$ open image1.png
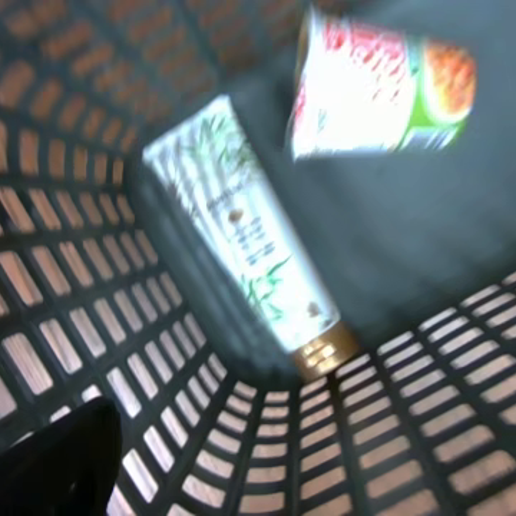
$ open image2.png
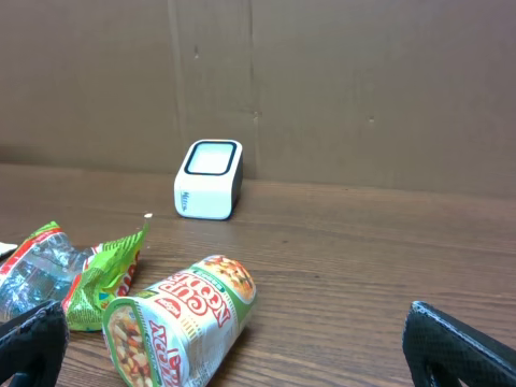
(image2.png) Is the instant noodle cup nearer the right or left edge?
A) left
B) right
A)
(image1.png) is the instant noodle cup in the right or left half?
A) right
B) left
A)
